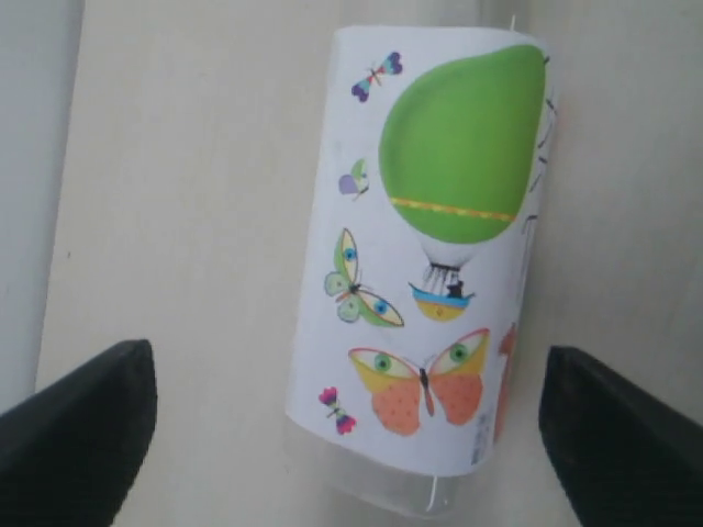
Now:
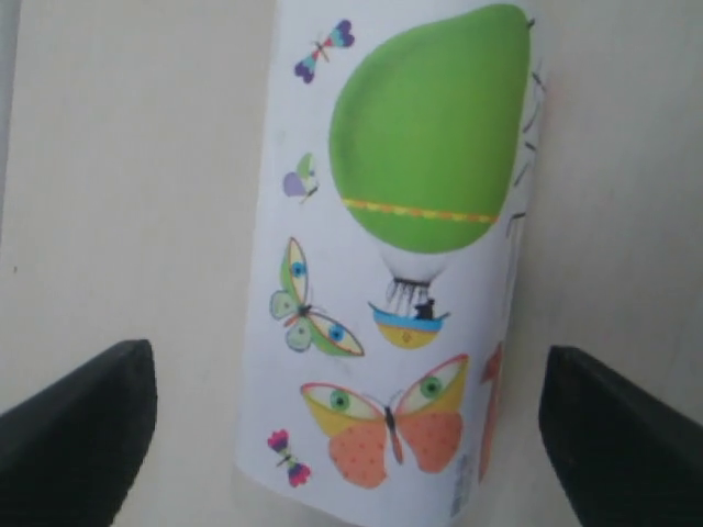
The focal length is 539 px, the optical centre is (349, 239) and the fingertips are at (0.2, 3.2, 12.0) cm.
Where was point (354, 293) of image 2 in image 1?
[397, 275]
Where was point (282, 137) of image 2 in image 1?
[339, 146]
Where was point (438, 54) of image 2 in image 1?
[472, 82]
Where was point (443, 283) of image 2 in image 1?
[470, 269]
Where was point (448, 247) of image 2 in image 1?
[475, 239]
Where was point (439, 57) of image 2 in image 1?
[473, 85]
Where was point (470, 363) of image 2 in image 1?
[490, 337]
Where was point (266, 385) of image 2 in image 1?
[319, 350]
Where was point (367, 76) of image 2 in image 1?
[413, 98]
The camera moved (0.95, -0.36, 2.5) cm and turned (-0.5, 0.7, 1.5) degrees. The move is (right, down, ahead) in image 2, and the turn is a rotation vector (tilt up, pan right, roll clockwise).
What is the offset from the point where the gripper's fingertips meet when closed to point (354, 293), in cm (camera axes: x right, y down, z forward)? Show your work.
Match in image 1: (397, 275)
Lens distortion: small
With the camera's turn undone = (397, 275) rotated by (0.5, -0.7, -1.5) degrees = (391, 269)
Disparity in x = 391 − 354 = 37 px
Pixels from centre = 391 − 349 = 42 px
Depth = (focal length × move right − pixels from centre × move ahead) ÷ disparity = (539 × 0.95 − 42 × 2.5) ÷ 37 = (512.05 − 105) ÷ 37 = 407.05 ÷ 37 = 11.0 cm
Right of the camera = (x − centre x) × depth ÷ focal length = (354 − 349) × 11.0 ÷ 539 = 0.1 cm
Down from the camera = (y − centre y) × depth ÷ focal length = (293 − 239) × 11.0 ÷ 539 = 1.1 cm
From the fingertips = (right, down, depth) − fingertips = (0.1, 1.1, 11.0) − (0.2, 3.2, 12.0) = (-0.1, -2.1, -1.0) cm
Would closing now pinch that exact spot? no
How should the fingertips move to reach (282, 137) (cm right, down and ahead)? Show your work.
Match in image 1: (339, 146)
Lens distortion: small
With the camera's turn undone = (339, 146) rotated by (0.5, -0.7, -1.5) degrees = (330, 141)
Disparity in x = 330 − 282 = 48 px
Pixels from centre = 330 − 349 = -19 px
Depth = (focal length × move right − pixels from centre × move ahead) ÷ disparity = (539 × 0.95 − (-19) × 2.5) ÷ 48 = (512.05 − (-47.5)) ÷ 48 = 559.55 ÷ 48 = 11.7 cm
Right of the camera = (x − centre x) × depth ÷ focal length = (282 − 349) × 11.7 ÷ 539 = -1.5 cm
Down from the camera = (y − centre y) × depth ÷ focal length = (137 − 239) × 11.7 ÷ 539 = -2.2 cm
From the fingertips = (right, down, depth) − fingertips = (-1.5, -2.2, 11.7) − (0.2, 3.2, 12.0) = (-1.7, -5.4, -0.3) cm
Would closing now pinch that exact spot? no
